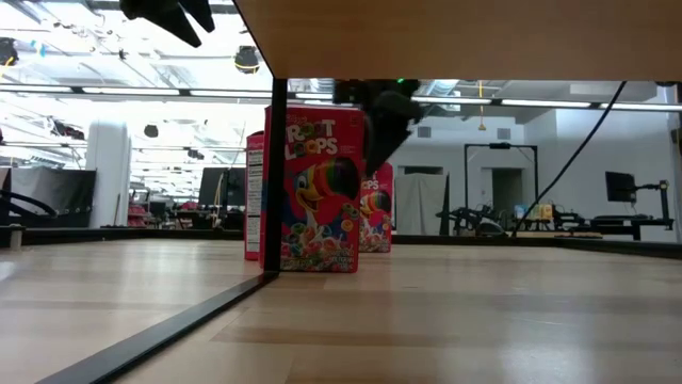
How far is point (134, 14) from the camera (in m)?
0.449
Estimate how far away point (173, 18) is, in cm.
44.0
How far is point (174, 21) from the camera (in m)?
0.441
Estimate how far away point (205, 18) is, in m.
0.403
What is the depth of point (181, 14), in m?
0.446
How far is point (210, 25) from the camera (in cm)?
40.9
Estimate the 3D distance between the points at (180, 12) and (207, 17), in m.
0.070
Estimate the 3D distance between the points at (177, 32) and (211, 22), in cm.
6.7
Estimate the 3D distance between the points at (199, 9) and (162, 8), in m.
0.076
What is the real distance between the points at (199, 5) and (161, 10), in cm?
7.5
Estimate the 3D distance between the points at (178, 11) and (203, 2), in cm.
7.0
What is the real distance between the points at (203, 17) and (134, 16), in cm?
12.7
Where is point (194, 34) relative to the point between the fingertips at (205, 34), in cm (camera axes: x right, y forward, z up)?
-2.0, 1.7, 0.8
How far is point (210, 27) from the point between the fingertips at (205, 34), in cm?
3.1
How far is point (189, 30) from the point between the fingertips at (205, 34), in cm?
3.1
